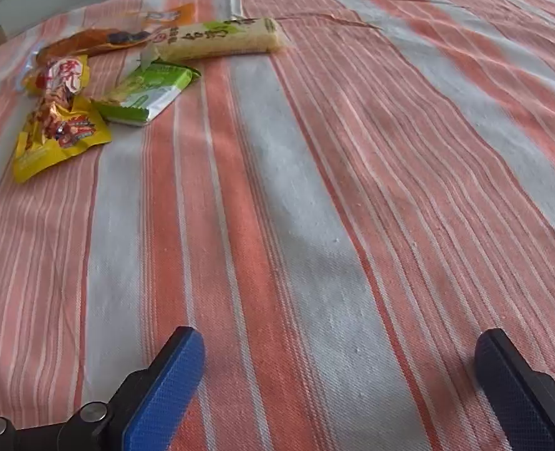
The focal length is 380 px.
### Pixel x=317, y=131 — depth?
It's about 0.184 meters away.

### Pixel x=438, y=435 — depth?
It's about 0.094 meters away.

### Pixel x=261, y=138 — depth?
It's about 0.187 meters away.

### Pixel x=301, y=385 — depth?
It's about 0.112 meters away.

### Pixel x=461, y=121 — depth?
It's about 0.178 meters away.

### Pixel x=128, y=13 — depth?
It's about 0.358 meters away.

